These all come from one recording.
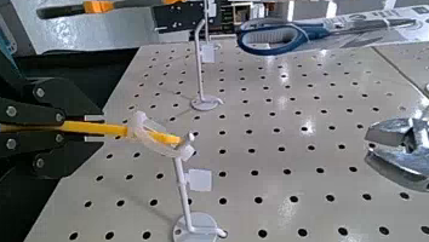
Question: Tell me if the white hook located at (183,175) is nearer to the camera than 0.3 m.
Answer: yes

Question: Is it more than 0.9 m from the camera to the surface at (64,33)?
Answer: yes

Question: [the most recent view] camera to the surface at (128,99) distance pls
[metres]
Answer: Looks like 0.350 m.

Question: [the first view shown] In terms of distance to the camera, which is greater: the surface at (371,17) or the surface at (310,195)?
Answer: The surface at (371,17) is further.

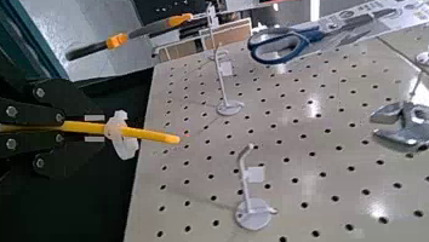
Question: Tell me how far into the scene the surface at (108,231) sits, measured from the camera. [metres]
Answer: Estimated at 0.295 m.

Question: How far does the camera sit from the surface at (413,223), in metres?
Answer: Estimated at 0.214 m.

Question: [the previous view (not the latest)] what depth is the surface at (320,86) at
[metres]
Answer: It's roughly 0.342 m from the lens.

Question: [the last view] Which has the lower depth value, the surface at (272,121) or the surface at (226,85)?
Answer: Closer: the surface at (272,121)

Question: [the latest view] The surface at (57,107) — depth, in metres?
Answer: It's about 0.112 m away.

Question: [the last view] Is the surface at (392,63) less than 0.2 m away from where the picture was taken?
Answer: no

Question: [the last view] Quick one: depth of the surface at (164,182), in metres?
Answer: The camera is 0.308 m from the surface at (164,182).

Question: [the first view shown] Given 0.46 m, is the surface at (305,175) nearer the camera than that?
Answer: yes

